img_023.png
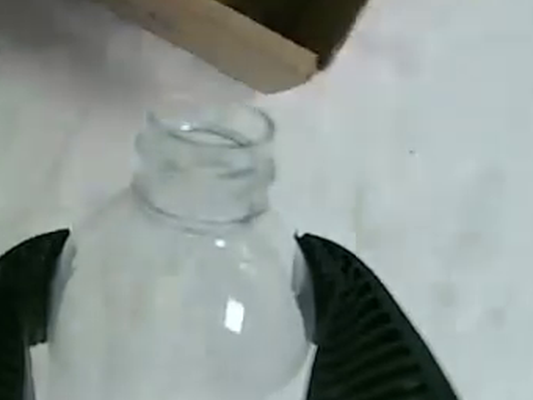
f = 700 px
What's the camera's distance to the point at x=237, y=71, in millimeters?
Approximately 193 mm.
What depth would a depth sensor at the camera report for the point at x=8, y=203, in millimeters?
Approximately 196 mm.
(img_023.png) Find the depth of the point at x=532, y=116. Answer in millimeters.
Approximately 229 mm.
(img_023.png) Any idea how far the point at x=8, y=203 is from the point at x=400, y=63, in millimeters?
Approximately 124 mm.
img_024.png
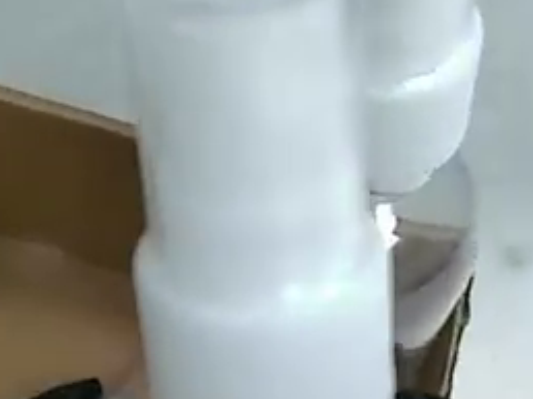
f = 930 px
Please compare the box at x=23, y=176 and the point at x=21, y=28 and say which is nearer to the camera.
The box at x=23, y=176.
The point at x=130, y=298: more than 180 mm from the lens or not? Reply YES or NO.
YES.
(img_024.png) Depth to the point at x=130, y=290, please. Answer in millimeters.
Approximately 242 mm.
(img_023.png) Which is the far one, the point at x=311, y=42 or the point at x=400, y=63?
The point at x=400, y=63.
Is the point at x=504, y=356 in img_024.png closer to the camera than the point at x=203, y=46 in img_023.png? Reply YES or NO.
NO.
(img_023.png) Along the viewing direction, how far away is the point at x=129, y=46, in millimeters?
Approximately 203 mm.
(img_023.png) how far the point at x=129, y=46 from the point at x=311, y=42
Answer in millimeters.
Approximately 55 mm.
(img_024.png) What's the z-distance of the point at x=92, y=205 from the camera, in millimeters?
Approximately 227 mm.
